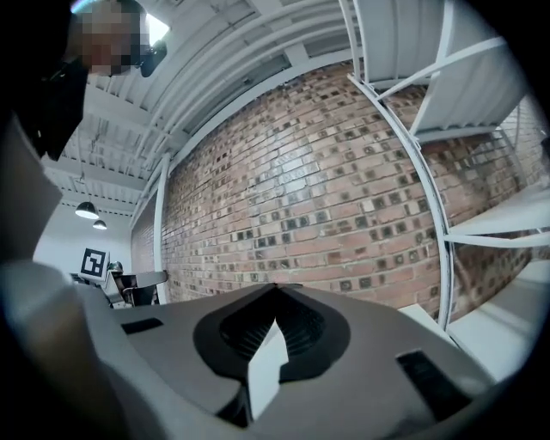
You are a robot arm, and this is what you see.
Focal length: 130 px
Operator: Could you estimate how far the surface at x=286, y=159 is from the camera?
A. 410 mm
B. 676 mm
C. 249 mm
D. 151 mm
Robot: B.
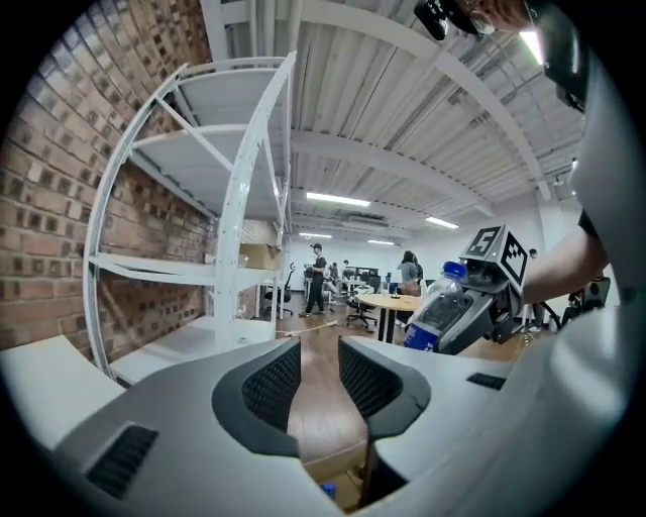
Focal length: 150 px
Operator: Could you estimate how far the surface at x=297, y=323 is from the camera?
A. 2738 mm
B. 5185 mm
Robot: A.
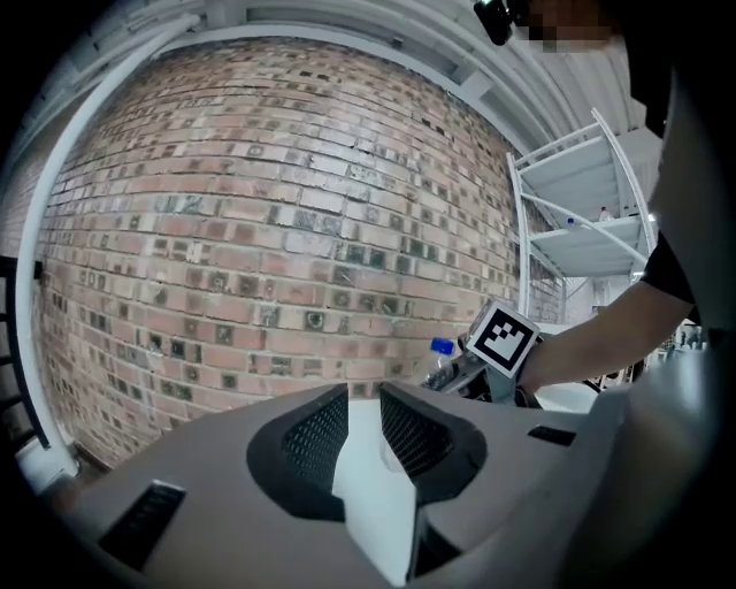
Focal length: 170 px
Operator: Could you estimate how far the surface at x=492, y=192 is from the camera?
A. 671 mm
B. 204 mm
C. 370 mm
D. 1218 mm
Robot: A.
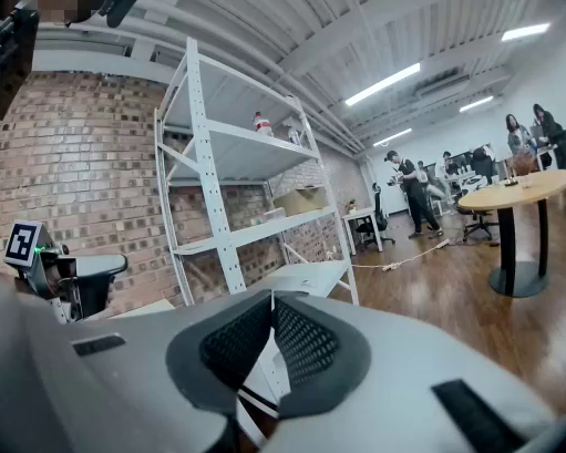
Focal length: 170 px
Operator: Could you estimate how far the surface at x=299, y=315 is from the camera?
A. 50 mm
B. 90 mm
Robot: B.
